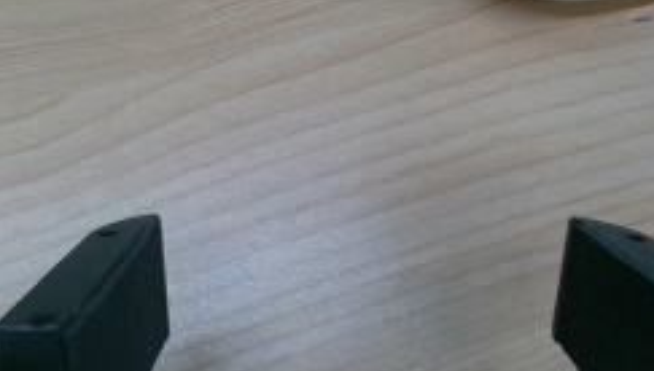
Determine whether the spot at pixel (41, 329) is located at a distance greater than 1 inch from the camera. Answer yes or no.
yes
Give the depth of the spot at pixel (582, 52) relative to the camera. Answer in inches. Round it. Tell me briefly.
It's roughly 6 inches from the lens.
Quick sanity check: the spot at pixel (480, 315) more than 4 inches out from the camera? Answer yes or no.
yes
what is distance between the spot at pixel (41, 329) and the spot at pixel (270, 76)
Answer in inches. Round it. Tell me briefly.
Roughly 4 inches in a straight line.
